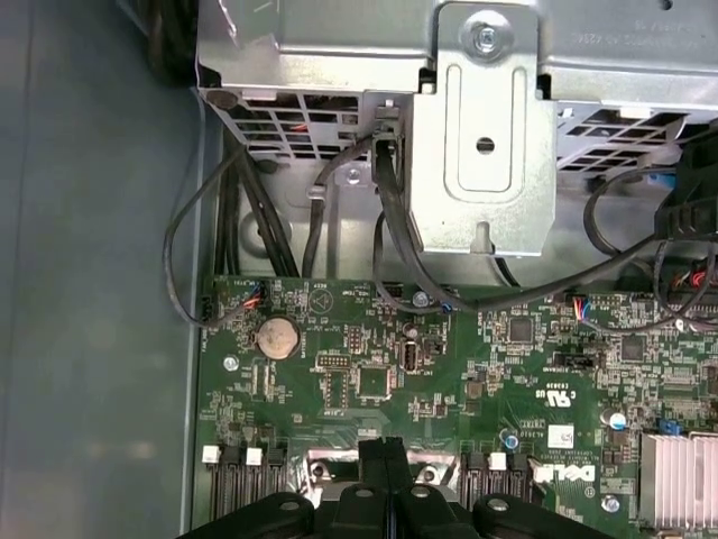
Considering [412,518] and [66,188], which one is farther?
[66,188]

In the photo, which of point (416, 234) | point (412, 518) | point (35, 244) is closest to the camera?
point (412, 518)

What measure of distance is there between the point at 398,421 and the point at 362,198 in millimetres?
118

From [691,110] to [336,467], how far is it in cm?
21.1

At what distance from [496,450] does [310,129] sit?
17.9 centimetres

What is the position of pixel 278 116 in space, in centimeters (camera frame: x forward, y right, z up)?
(17.5, -3.1, 6.2)

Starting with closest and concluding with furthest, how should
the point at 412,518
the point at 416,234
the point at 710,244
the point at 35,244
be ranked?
the point at 412,518
the point at 35,244
the point at 416,234
the point at 710,244

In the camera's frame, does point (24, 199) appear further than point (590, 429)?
No

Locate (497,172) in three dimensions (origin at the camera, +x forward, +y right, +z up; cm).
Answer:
(14.6, 4.6, 3.3)

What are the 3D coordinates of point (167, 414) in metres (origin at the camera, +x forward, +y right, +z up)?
(0.197, -0.084, -0.063)

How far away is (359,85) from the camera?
149 millimetres

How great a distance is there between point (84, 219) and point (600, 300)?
229mm

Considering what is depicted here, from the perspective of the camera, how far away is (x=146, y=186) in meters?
0.169

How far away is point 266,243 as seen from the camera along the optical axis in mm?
237

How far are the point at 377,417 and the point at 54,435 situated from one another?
0.464ft

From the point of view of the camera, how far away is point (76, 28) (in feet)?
0.417

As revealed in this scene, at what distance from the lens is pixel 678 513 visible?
21.5cm

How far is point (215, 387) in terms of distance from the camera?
0.736 feet

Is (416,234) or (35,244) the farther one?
(416,234)

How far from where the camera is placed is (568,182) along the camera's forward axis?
0.242 metres

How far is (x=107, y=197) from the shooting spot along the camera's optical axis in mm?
145

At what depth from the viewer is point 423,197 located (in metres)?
0.146

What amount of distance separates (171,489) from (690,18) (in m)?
0.274
